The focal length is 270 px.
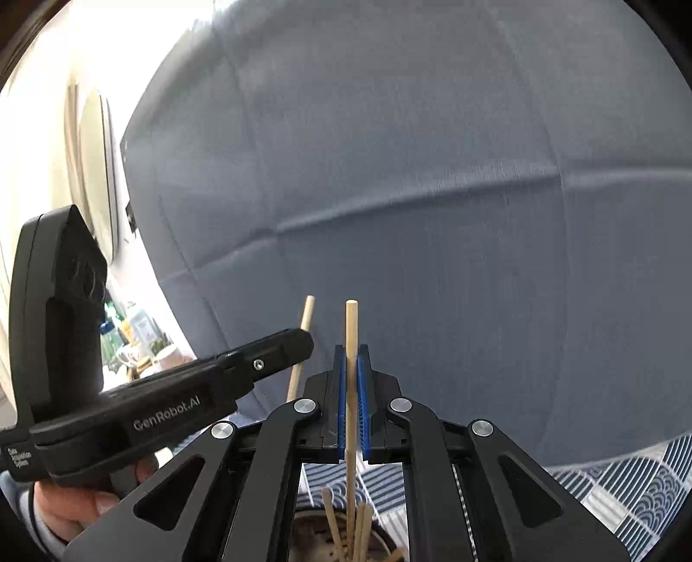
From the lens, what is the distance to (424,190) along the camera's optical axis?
14.5 cm

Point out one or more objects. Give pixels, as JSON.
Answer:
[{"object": "round metal holder", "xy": [312, 536]}]

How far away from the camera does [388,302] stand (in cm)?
19.1

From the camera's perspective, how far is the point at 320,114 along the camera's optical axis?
15.3 cm

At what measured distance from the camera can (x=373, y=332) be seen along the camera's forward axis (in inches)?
8.27

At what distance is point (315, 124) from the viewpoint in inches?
6.22

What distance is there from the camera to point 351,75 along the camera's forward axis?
13.1 centimetres

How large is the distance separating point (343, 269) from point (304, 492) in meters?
0.310

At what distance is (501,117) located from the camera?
10.4cm

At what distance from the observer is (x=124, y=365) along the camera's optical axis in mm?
540

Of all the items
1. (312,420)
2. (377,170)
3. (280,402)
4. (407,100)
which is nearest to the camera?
(312,420)

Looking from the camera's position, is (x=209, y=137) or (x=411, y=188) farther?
(x=209, y=137)

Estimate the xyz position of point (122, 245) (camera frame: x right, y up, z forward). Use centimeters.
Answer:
(-56.5, 10.7, 49.1)

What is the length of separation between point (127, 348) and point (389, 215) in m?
0.878

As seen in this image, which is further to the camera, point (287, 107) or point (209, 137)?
point (209, 137)

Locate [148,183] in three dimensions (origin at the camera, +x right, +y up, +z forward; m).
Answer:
(-0.306, 0.162, 0.306)

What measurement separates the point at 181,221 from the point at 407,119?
293 mm

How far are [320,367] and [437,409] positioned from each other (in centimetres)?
12.4
